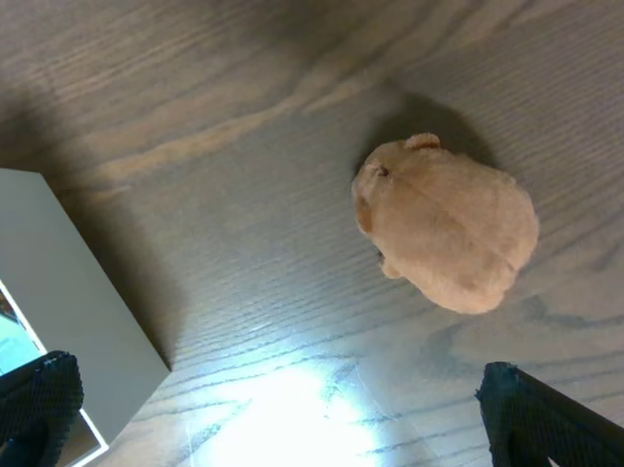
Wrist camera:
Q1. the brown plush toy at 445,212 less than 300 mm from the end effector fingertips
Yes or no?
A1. Yes

